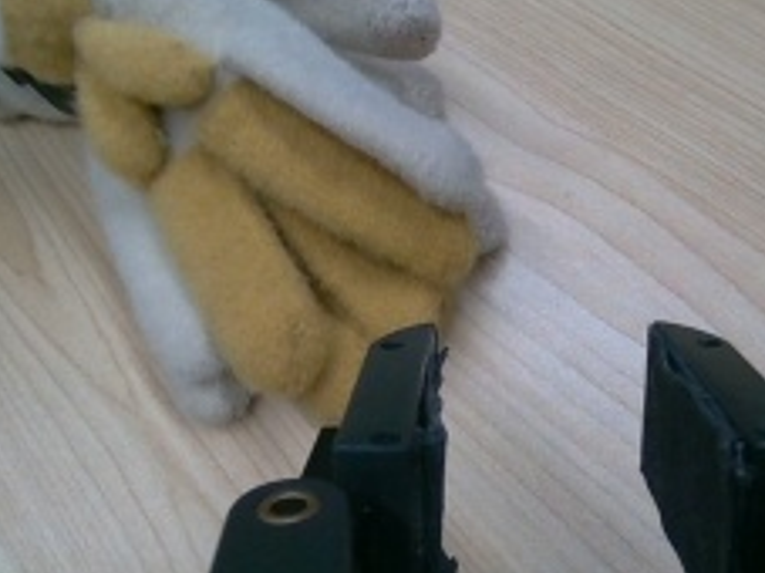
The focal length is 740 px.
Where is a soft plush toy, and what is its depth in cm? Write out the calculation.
Pixel: (301, 217)
Edges: (99, 200), (433, 2)
Size in the image = sqrt((433 - 99)^2 + (200 - 2)^2) = 388 px
Real size ≈ 9.0 cm
Depth = focal length * real size / size in the image = 740 * 9.0 / 388 = 17.2 cm
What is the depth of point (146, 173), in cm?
16.5
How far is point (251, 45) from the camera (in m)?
0.153
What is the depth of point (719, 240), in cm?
19.0
